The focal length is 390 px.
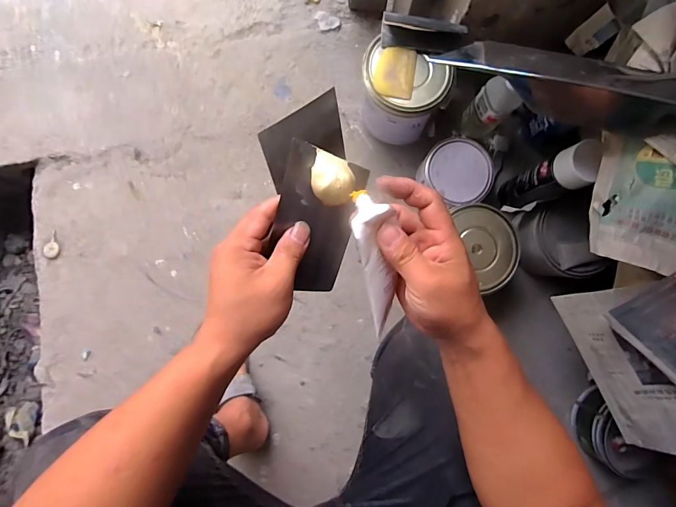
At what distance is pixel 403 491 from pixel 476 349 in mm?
256

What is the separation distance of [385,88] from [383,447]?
563 millimetres

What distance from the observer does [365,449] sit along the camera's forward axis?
20.41 inches

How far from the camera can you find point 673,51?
0.431 m

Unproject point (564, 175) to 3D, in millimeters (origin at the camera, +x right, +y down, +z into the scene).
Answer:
(343, -118, 549)

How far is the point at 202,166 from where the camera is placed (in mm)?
854

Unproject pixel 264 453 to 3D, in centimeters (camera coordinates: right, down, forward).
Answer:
(-14.4, 40.6, 80.1)

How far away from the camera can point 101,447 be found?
0.952ft

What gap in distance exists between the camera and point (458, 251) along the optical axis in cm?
28.6

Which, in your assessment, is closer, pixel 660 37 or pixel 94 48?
pixel 660 37

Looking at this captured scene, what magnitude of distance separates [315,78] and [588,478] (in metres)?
0.831

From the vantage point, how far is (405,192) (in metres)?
0.284

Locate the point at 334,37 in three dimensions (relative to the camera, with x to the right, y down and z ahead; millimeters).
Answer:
(-3, -476, 855)

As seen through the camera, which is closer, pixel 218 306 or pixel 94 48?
pixel 218 306

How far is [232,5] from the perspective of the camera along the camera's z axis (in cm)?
88.4

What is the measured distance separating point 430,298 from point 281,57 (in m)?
0.758

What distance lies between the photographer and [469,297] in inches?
11.36

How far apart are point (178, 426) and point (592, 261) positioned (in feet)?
2.242

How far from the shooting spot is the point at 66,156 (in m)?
0.857

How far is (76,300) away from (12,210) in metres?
0.385

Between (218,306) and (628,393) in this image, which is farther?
(628,393)

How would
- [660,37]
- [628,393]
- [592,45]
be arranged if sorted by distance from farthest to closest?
[592,45]
[628,393]
[660,37]

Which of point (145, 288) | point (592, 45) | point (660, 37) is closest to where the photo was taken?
point (660, 37)
